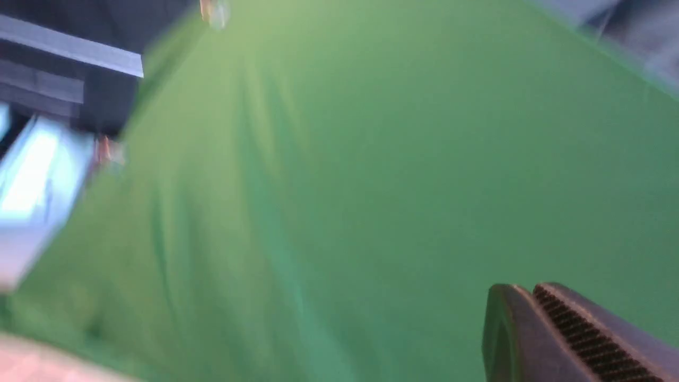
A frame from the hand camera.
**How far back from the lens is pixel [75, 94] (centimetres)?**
66.7 centimetres.

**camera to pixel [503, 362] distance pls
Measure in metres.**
0.105 metres.

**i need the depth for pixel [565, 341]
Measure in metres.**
0.092 metres.

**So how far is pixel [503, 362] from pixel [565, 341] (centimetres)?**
1.7 centimetres.

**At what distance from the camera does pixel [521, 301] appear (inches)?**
4.1 inches.

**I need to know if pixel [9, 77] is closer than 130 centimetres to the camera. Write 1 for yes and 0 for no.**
1

